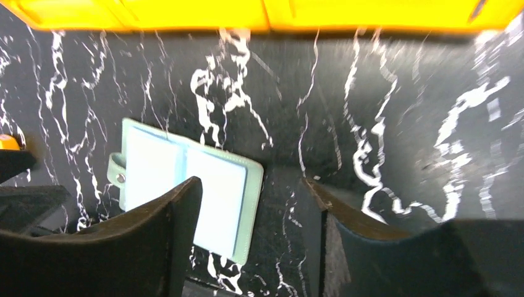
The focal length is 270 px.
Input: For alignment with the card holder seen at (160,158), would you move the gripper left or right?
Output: left
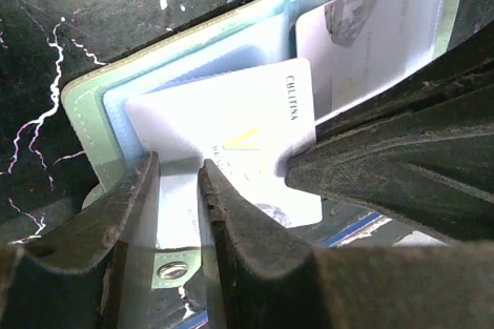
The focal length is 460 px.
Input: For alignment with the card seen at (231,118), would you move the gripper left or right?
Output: right
